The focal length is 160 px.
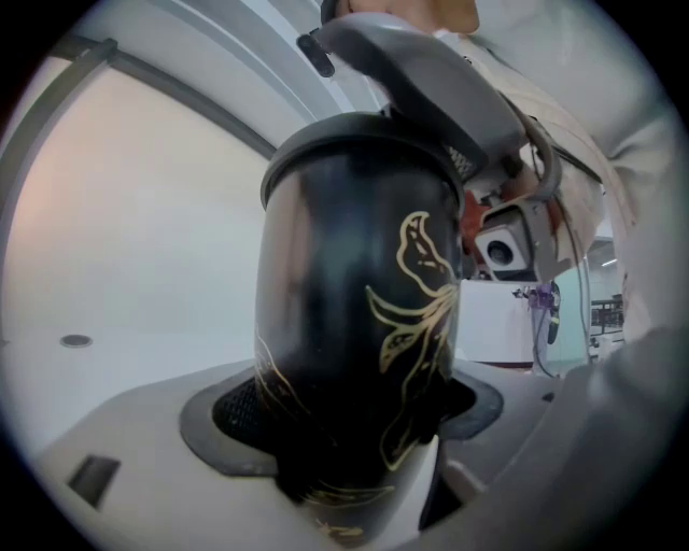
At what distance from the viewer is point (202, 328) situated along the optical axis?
0.603 meters

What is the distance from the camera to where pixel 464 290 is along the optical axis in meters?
2.309

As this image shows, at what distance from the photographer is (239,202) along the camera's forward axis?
782 millimetres

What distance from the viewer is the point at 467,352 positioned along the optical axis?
210.3 cm

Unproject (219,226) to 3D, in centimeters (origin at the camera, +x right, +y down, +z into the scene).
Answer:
(-65.5, -24.8, 68.9)

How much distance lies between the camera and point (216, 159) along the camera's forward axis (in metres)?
0.631

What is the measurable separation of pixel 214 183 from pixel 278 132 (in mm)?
504

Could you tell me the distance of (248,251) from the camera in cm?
84.1

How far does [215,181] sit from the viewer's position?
2.127ft

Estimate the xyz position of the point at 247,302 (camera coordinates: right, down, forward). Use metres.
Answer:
(-0.561, 0.158, 0.823)

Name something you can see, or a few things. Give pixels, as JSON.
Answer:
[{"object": "travel cup", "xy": [355, 324]}]

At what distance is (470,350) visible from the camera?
6.812ft

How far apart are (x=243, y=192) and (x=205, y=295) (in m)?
0.613

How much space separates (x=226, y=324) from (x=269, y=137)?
45.56 inches

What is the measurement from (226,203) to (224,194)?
56 mm
